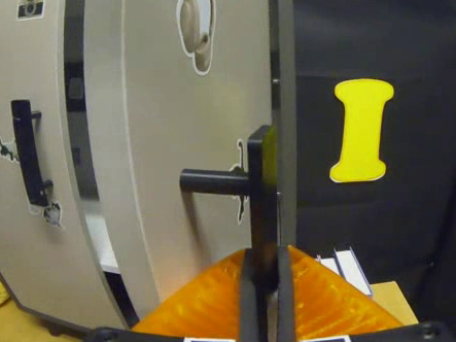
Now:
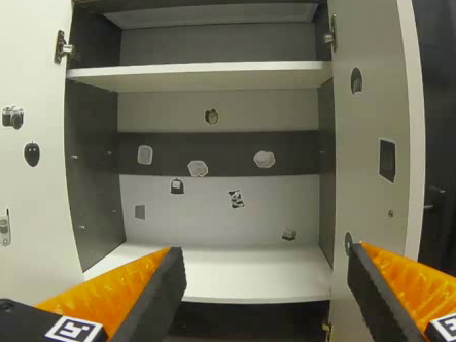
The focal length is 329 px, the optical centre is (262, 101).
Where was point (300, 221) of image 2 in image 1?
hidden
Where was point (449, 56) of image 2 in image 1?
out of view
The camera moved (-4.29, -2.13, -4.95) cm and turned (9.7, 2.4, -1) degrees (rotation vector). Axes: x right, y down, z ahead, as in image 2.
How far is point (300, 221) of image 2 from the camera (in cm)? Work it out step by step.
Match in image 1: hidden, so can't triangulate
Estimated depth ~ 24.3 cm
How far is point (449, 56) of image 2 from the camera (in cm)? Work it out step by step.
Match in image 1: out of view, so can't triangulate
Estimated depth ~ 35.1 cm
